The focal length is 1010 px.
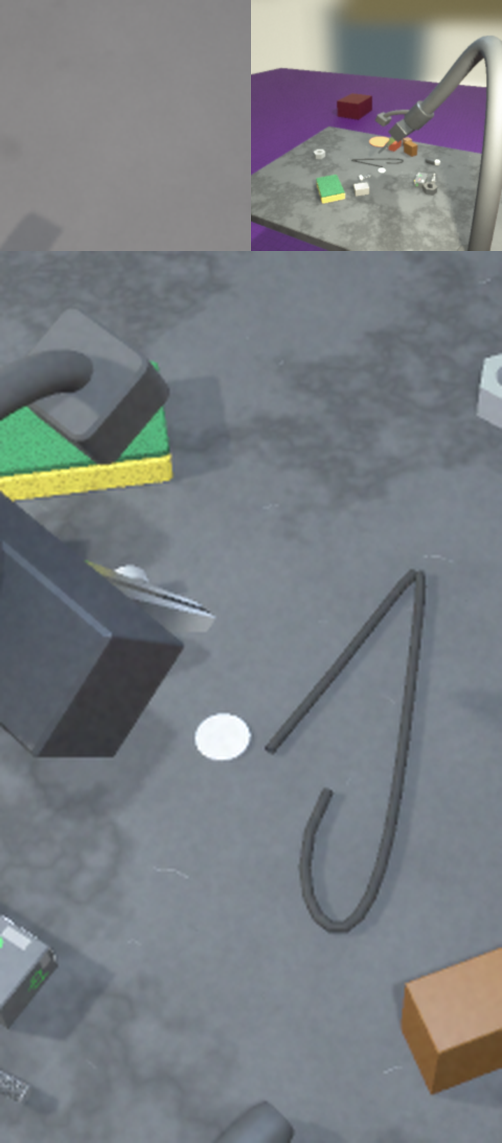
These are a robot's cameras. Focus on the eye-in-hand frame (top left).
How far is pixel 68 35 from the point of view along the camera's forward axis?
0.225 m

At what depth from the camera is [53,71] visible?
22.2cm

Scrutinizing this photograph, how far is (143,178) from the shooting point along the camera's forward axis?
209mm

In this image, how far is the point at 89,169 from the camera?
21.2 cm

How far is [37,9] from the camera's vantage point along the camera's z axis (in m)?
0.229
